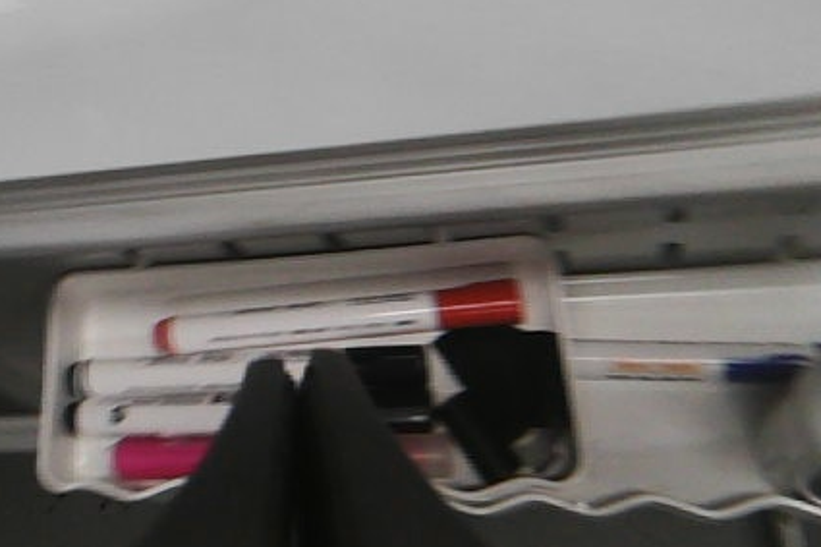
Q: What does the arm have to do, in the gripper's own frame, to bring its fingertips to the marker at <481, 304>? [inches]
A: 2.6 to the right, 3.9 down, 8.3 forward
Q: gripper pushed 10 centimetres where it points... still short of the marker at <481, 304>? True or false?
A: True
